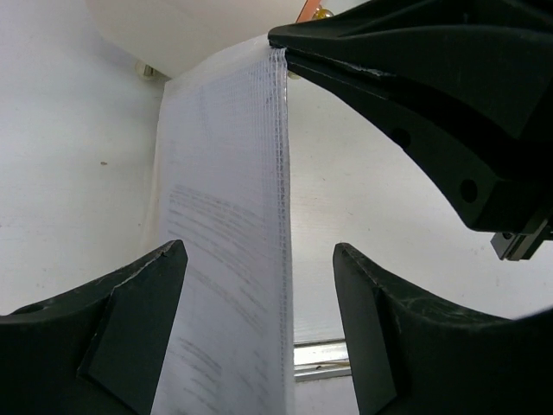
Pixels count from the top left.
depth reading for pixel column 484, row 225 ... 9.7 cm.
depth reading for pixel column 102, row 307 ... 7.9 cm.
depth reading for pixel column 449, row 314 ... 7.0 cm.
